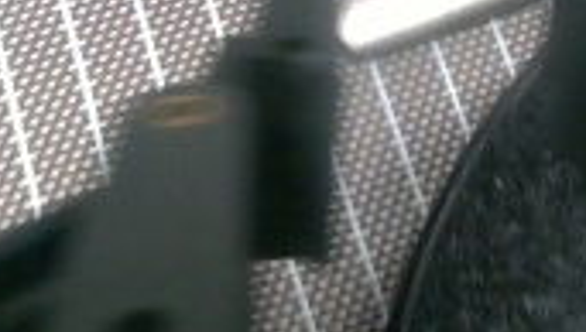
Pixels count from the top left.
- camera-to-spot at 450,77 distance (inches): 5.5
- the spot at 406,11 camera range (inches): 5.6
- the spot at 491,87 or the spot at 515,306 farther away: spot at 491,87
- more remote of the spot at 526,162 and the spot at 395,32: spot at 395,32
- the spot at 406,11 distance from the spot at 556,100 (inches): 1.7
